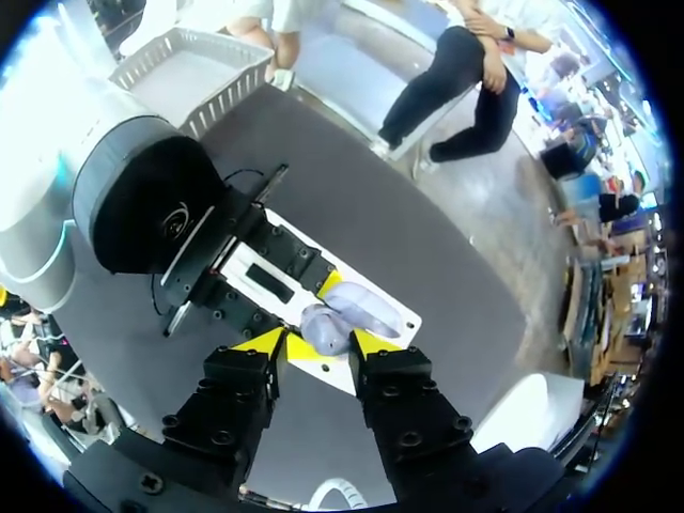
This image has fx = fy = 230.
What depth would a depth sensor at the camera report for the surface at (354, 74)?
=> 1142 mm
Need the farther of the surface at (497, 140) and the surface at (418, 332) from the camera.
=> the surface at (497, 140)
Find the real distance, not the image one, between the surface at (284, 84) and the surface at (344, 144).
=> 1004 mm
Where along the depth axis is the surface at (353, 125), counting from the camera?
=> 1178 mm
Between the surface at (264, 369) and the surface at (284, 84), which is nearer the lens?
=> the surface at (264, 369)
How far is the surface at (418, 332) located from the surface at (354, 74)?
=> 1517 mm
Estimate the distance from the camera to the surface at (344, 144).
=> 334 mm
